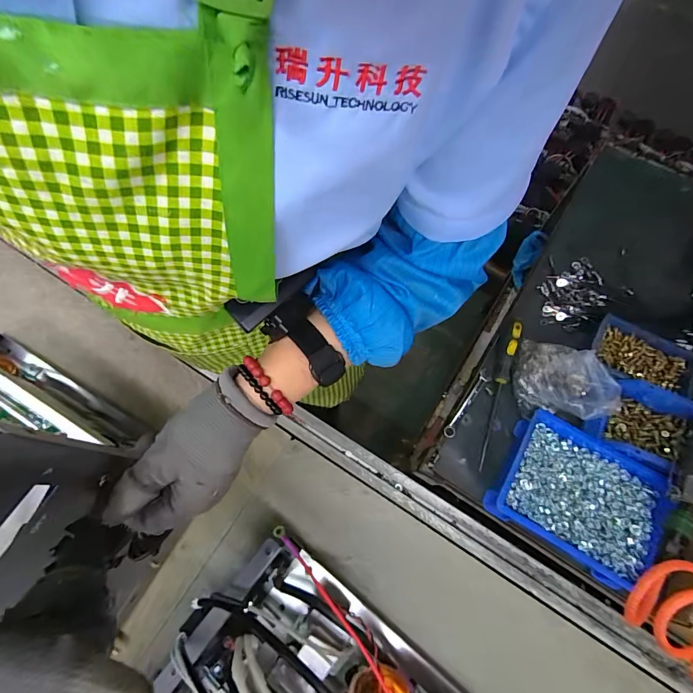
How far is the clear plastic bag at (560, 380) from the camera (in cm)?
54.7
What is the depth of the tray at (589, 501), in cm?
50.4
